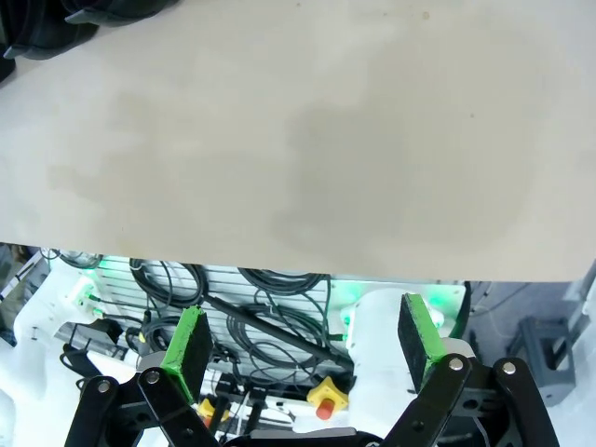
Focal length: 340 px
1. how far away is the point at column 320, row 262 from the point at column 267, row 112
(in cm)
Straight line: 17.2 cm.
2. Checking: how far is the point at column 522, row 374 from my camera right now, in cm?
7.9 cm.
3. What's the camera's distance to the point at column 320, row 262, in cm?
Its depth is about 37.1 cm.
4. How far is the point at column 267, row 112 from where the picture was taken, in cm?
About 28.1 cm.
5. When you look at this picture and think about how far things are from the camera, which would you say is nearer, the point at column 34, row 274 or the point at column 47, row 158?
The point at column 47, row 158 is closer to the camera.
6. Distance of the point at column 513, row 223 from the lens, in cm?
The camera is 28.6 cm from the point at column 513, row 223.
